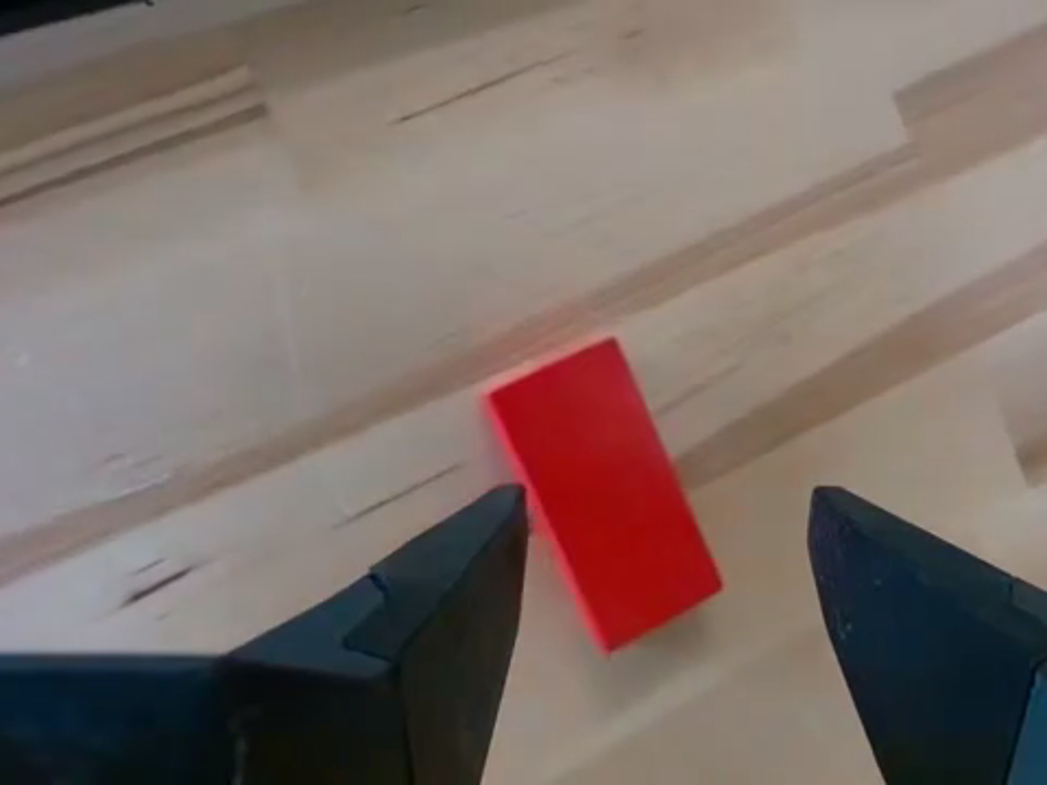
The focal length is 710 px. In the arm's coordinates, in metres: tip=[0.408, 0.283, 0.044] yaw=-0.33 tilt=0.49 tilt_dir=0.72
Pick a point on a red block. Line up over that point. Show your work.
Red block: at (614, 515)
Where the gripper would land: (615, 504)
Error right in the picture ≈ 0.000 m
Error up in the picture ≈ -0.002 m
Picture right, in the arm's axes = (cos(yaw), sin(yaw)) = (cos(-0.33), sin(-0.33)) = (0.946, -0.324)
Picture up, in the arm's axes = (-sin(yaw), cos(yaw)) = (0.324, 0.946)
Move = error right × picture right + error up × picture up = 0.000 × (0.946, -0.324) + (-0.002) × (0.324, 0.946) = (-0.001, -0.002) m
New position = tip + move = (0.408, 0.283) + (-0.001, -0.002) = (0.407, 0.281) m
Distance to move = √((-0.001)² + (-0.002)²) = 0.002 m
Lined up to begin with (within 0.02 m)? 0.002 < 0.02, so yes
